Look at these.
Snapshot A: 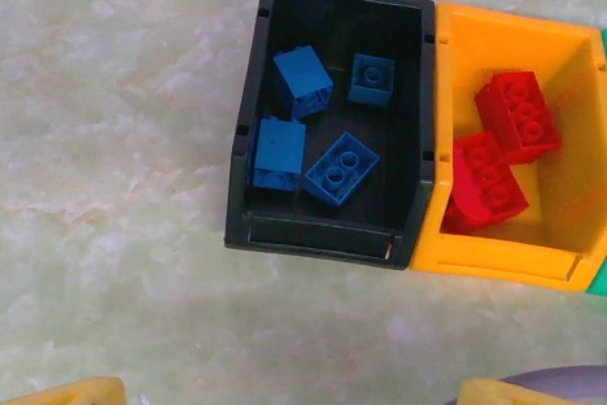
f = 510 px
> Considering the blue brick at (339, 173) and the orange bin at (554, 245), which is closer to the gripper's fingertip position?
The blue brick
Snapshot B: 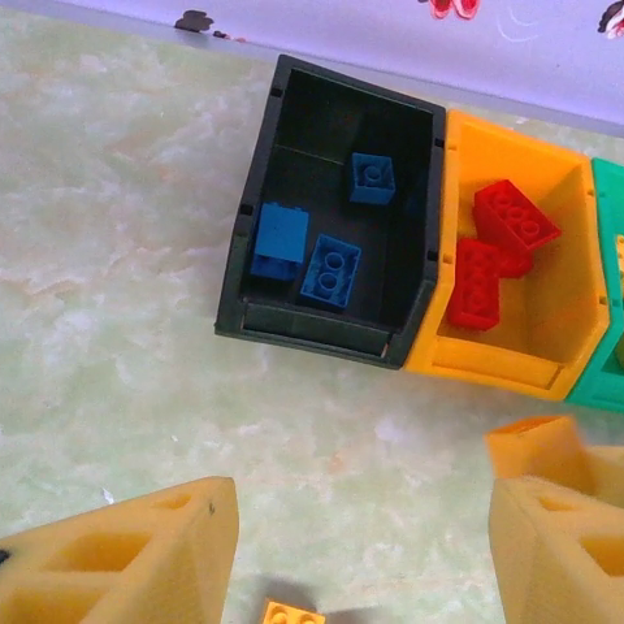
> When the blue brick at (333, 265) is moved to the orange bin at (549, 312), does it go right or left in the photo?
Right
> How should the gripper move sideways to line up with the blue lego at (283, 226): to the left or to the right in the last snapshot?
Left
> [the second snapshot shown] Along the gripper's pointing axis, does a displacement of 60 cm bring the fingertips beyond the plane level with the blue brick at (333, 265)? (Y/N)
Y
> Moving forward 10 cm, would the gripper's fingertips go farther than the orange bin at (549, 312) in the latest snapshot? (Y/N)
N
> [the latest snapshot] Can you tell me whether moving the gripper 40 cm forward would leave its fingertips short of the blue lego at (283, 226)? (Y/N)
N
